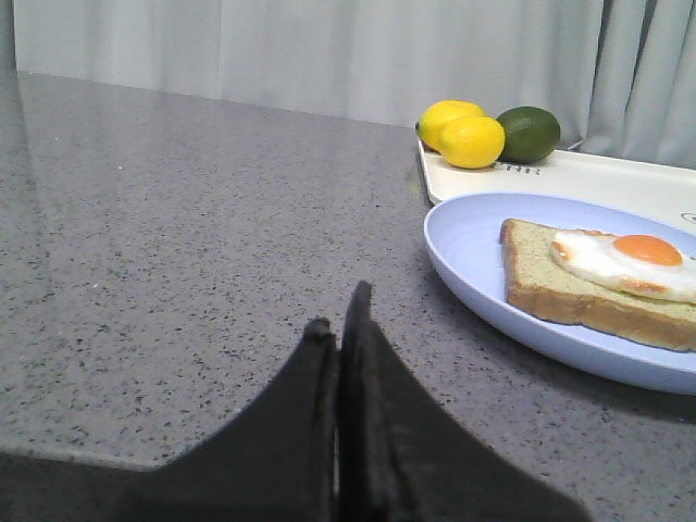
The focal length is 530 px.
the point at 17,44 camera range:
760 millimeters
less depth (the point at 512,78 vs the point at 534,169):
the point at 534,169
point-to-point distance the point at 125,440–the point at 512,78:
695 millimeters
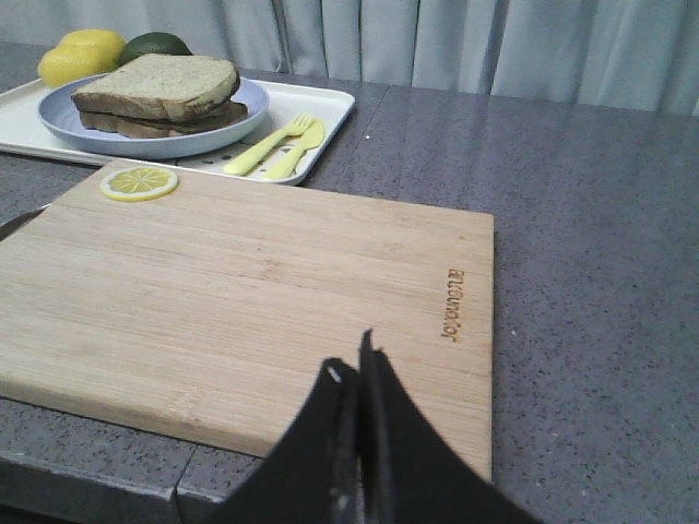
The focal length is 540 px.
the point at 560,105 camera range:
710 millimeters
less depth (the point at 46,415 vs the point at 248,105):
the point at 46,415
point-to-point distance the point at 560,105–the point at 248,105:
404 millimeters
